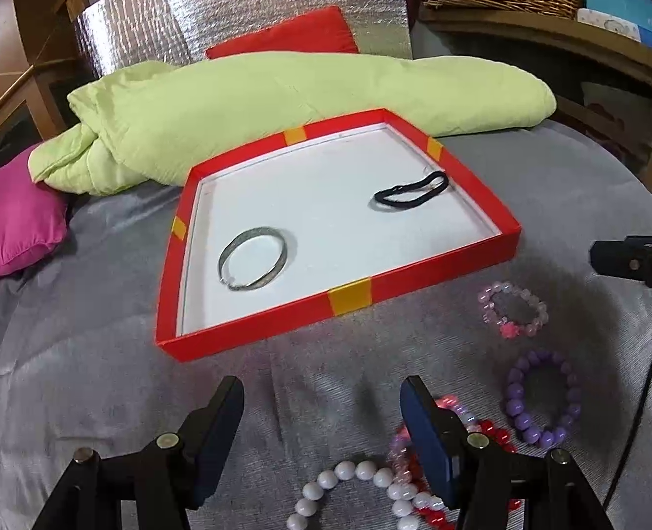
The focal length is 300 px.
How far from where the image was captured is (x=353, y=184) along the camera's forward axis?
0.948ft

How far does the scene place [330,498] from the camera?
115 millimetres

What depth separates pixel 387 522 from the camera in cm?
10.2

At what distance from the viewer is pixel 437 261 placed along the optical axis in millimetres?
178

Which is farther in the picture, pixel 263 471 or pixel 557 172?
pixel 557 172

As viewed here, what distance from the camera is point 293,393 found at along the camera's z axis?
16.0 centimetres

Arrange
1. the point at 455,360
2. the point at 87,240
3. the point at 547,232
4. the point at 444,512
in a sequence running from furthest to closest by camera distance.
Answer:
the point at 87,240
the point at 547,232
the point at 455,360
the point at 444,512

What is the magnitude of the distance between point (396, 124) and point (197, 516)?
0.42 m

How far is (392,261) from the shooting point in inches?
8.39

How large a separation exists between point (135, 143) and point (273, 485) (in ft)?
1.29

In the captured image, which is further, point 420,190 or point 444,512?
point 420,190

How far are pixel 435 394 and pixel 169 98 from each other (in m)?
0.42

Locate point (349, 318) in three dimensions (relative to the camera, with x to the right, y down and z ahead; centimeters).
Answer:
(1.5, 3.4, 19.1)

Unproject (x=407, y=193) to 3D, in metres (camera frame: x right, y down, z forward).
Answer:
(0.072, -0.065, 0.260)

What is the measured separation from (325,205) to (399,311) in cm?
12.7

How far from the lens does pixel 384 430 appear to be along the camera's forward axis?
136 mm

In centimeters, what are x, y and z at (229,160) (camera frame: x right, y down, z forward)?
(-12.3, -13.7, 36.4)

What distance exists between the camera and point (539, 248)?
0.673ft

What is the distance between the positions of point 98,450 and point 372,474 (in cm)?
18.9

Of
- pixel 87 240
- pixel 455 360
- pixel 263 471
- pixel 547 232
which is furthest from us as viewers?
pixel 87 240

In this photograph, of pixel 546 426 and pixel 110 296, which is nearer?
pixel 546 426

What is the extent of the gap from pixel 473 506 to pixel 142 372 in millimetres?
223

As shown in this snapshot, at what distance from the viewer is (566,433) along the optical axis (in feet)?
0.35
